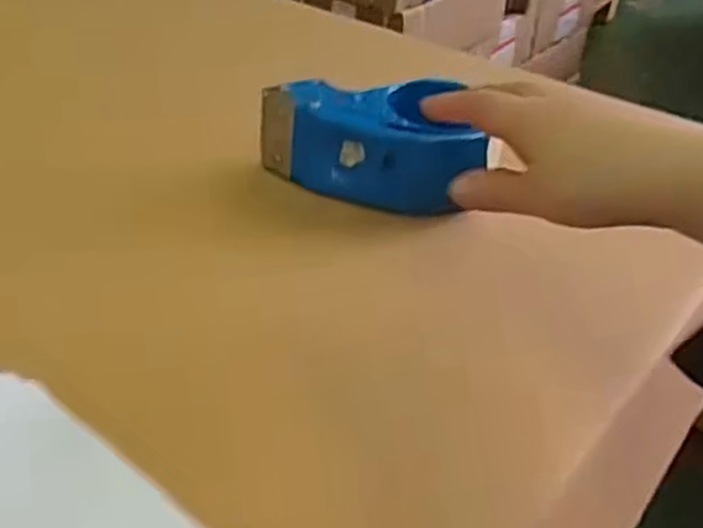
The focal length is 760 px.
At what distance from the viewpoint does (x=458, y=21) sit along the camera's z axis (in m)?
1.87

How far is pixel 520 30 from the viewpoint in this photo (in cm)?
212.7

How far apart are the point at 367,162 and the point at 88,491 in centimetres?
28.8

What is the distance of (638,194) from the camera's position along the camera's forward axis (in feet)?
1.11

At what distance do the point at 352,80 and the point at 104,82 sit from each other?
0.918 ft

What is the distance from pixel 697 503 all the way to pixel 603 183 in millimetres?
1384

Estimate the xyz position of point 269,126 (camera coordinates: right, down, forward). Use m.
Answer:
(-0.060, -0.095, 0.542)

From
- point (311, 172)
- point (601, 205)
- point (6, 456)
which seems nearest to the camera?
point (6, 456)

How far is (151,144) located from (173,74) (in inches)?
3.25

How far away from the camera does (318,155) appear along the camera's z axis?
52.6 cm

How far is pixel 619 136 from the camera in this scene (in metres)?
0.34

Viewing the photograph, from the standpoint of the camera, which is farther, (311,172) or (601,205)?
(311,172)

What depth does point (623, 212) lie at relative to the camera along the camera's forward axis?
0.35m

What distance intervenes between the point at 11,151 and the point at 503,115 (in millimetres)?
609

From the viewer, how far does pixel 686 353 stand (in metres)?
0.33

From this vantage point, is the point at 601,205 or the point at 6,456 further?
the point at 601,205

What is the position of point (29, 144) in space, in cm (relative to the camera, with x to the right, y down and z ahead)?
(-35.4, -12.9, 81.1)

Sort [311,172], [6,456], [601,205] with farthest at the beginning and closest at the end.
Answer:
[311,172] > [601,205] > [6,456]

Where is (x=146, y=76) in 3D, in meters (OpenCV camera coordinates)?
(-0.236, -0.210, 0.862)

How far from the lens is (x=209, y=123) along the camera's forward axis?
86.1cm

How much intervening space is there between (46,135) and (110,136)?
6.9 centimetres

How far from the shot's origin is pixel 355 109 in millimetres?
517
